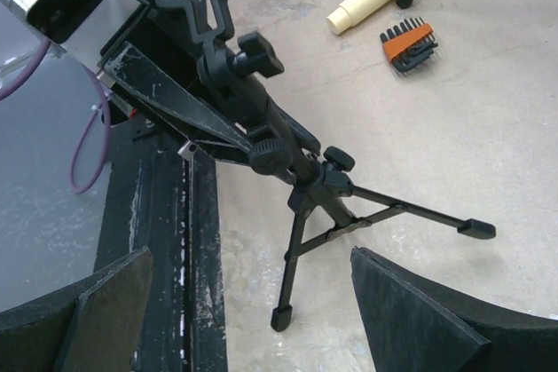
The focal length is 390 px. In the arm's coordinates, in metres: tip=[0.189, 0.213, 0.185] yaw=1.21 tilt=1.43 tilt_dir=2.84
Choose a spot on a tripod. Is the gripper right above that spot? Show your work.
Tripod: pixel (215, 119)
Where the gripper would land: (352, 356)
Gap right in the picture ≈ -0.029 m
Gap up in the picture ≈ 0.099 m
Picture right, in the arm's axes = (cos(yaw), sin(yaw)) = (cos(1.21), sin(1.21)) = (0.353, 0.936)
Picture up, in the arm's axes = (-sin(yaw), cos(yaw)) = (-0.936, 0.353)
Move = gap right × picture right + gap up × picture up = -0.029 × (0.353, 0.936) + 0.099 × (-0.936, 0.353) = (-0.103, 0.008) m
New position = tip + move = (0.189, 0.213) + (-0.103, 0.008) = (0.086, 0.221) m
Length of the move = √((-0.103)² + 0.008²) = 0.103 m
Lined up (within 0.02 m)? 0.103 ≥ 0.02, so no
